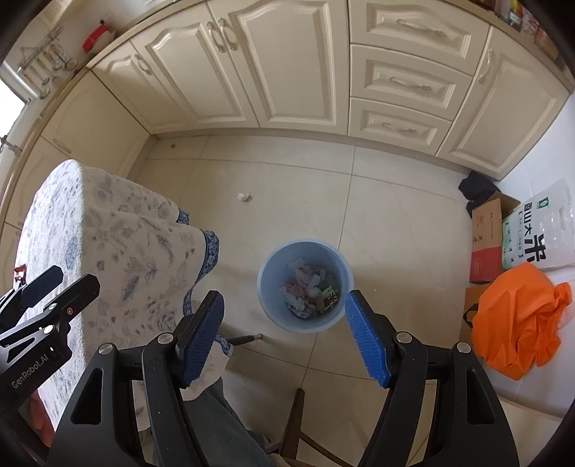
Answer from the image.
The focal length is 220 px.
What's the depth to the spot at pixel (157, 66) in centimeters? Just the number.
61.4

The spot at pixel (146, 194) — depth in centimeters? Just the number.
36.3

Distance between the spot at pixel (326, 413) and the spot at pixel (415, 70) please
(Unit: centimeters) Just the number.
120.2

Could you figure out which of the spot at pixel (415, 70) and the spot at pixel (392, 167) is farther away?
spot at pixel (392, 167)

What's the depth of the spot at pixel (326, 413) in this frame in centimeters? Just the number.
62.4

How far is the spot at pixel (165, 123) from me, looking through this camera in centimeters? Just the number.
103.0

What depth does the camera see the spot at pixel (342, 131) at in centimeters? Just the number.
83.7

